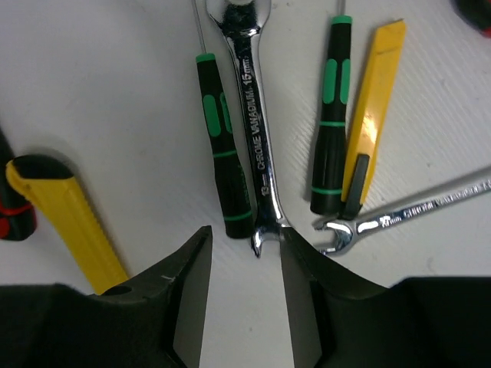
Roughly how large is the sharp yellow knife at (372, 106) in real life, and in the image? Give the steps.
Real size ≈ 10.0 cm
Edge pixels: (347, 218), (391, 24)
Size in the image = √((391 − 347)² + (218 − 24)²) = 199 px
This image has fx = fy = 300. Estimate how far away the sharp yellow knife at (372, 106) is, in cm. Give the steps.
Distance = focal length × real size / size in the image = 300 × 10.0 / 199 = 15.1 cm
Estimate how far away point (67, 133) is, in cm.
16.5
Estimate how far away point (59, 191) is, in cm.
16.1
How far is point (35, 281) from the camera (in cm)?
19.4
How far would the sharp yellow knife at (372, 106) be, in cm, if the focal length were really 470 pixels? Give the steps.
Distance = focal length × real size / size in the image = 470 × 10.0 / 199 = 23.6 cm
